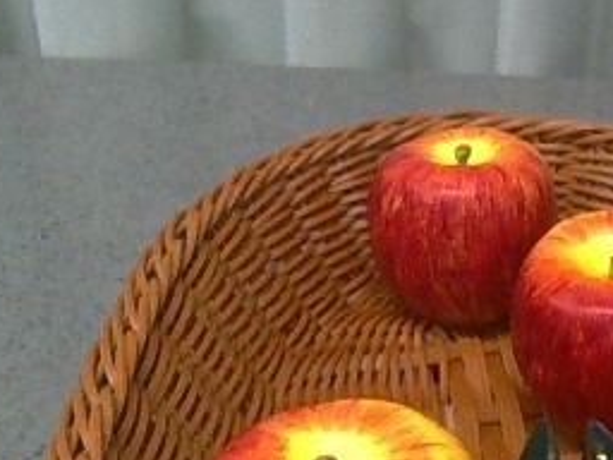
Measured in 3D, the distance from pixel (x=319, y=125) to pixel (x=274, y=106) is 4.1 centimetres.
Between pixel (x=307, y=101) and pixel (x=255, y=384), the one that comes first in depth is pixel (x=255, y=384).
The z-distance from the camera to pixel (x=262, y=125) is 58.1 centimetres.
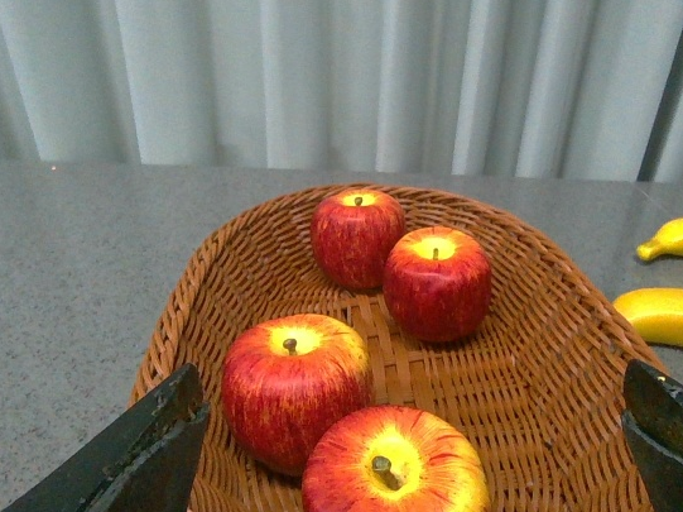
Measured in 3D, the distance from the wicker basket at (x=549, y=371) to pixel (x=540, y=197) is 36.0 centimetres.
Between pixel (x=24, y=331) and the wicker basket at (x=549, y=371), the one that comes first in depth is the wicker basket at (x=549, y=371).
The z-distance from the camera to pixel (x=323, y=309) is 36.6 centimetres.
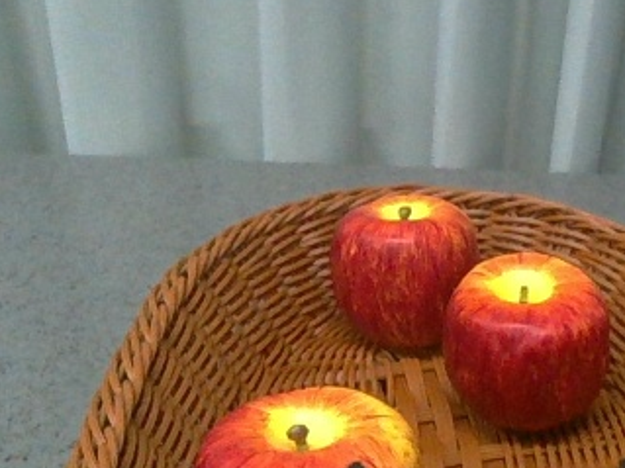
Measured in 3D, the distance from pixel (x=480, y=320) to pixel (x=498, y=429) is 5.8 centimetres.
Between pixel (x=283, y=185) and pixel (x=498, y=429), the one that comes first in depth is pixel (x=498, y=429).
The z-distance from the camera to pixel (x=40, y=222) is 57.3 centimetres.
